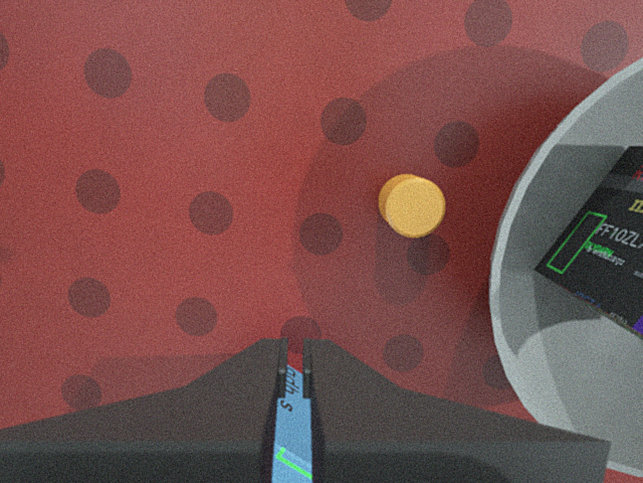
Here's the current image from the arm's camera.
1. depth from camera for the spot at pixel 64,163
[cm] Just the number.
19.6
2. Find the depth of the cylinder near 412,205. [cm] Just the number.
17.7
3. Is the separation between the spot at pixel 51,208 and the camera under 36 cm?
Yes.
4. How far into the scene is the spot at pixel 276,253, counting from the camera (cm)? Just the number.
20.6
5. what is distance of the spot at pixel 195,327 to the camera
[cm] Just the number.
21.4
